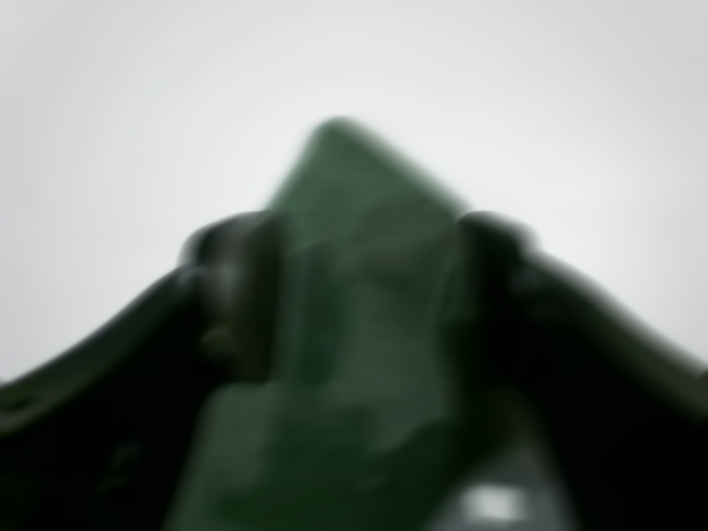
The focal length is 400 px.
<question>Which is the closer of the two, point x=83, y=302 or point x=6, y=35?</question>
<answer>point x=83, y=302</answer>
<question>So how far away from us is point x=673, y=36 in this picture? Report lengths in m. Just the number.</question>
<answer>0.096</answer>
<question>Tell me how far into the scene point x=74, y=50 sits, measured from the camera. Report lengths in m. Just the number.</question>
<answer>0.183</answer>
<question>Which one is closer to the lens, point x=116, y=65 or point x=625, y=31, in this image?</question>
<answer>point x=625, y=31</answer>
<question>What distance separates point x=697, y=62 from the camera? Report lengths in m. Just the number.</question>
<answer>0.093</answer>
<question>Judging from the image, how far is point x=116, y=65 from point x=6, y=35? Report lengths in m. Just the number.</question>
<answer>0.080</answer>
